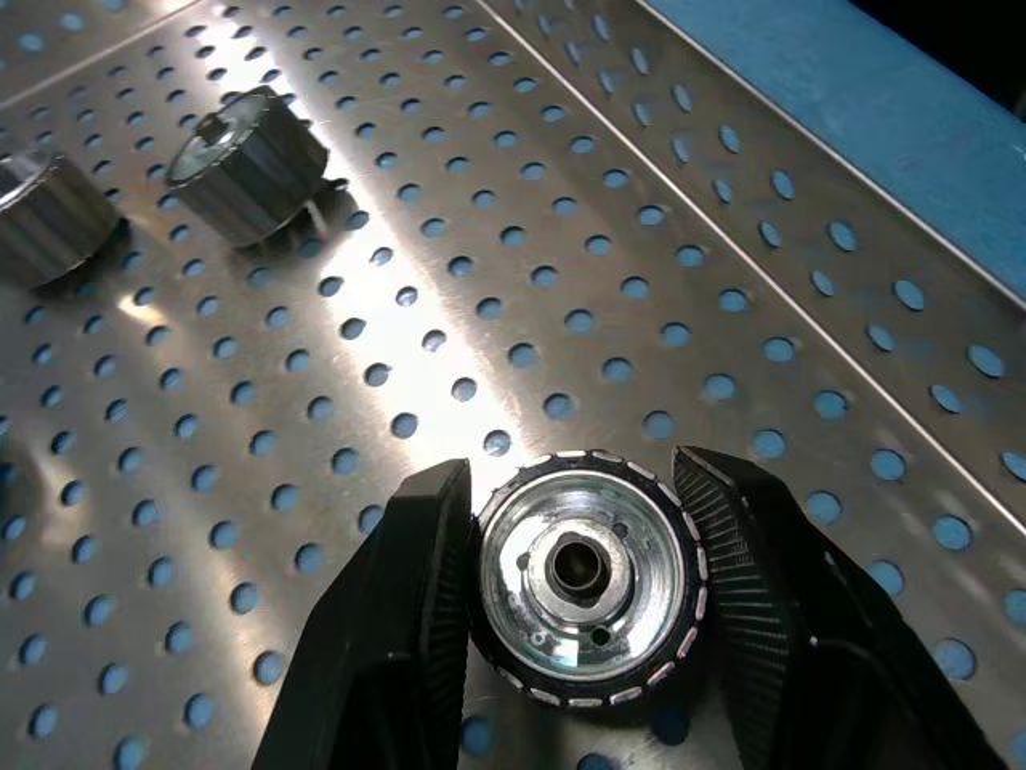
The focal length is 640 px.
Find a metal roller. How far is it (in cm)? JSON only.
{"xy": [247, 172], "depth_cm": 16.0}
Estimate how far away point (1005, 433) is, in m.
0.121
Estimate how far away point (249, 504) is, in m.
0.140
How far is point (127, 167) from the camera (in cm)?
20.2
